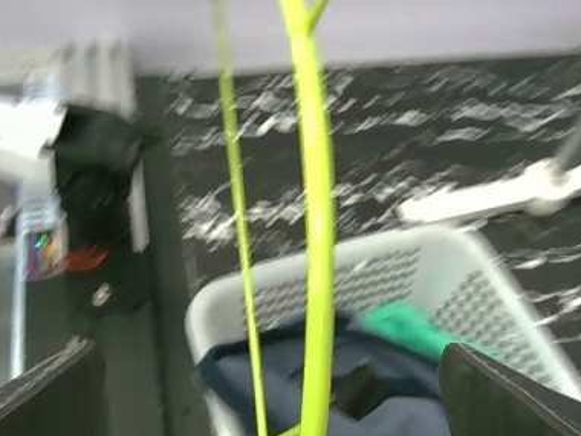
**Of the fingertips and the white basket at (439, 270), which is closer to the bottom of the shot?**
the fingertips

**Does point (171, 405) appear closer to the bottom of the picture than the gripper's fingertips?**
yes

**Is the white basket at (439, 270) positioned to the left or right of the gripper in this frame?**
right

